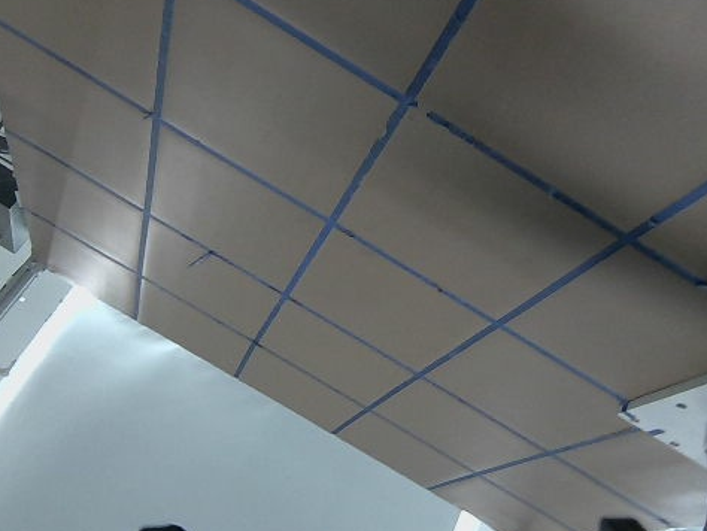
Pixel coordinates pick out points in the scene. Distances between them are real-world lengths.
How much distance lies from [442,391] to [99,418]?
1.636 meters

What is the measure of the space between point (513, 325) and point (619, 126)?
1.125ft

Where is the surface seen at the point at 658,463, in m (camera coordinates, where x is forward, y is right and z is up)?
(0.957, 0.419, -0.272)

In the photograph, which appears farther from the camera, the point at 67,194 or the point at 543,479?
the point at 543,479

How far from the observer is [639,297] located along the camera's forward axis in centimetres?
70.8

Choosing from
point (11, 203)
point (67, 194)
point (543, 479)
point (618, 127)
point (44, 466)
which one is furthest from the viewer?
point (44, 466)

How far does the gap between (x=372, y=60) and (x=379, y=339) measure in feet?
1.656

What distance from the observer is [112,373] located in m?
2.390

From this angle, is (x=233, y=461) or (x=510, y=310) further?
(x=233, y=461)

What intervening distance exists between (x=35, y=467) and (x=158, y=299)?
4.273 ft

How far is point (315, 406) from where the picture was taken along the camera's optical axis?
1.380 meters

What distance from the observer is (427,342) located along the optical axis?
972 millimetres

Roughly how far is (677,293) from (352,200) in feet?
1.137

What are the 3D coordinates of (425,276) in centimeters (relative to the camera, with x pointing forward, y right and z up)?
(84.3, 8.7, -1.4)

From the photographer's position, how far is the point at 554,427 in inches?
39.70

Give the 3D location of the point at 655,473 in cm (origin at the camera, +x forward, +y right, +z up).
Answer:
(98.9, 42.9, -29.6)

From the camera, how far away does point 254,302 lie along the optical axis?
1.114 metres

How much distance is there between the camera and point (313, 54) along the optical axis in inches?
25.03

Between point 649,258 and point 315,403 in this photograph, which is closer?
point 649,258

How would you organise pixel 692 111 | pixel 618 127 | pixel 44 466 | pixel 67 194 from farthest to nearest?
pixel 44 466 → pixel 67 194 → pixel 618 127 → pixel 692 111

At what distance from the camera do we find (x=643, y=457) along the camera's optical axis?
964 millimetres

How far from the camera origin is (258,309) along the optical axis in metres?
1.126

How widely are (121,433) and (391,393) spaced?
1.481 meters
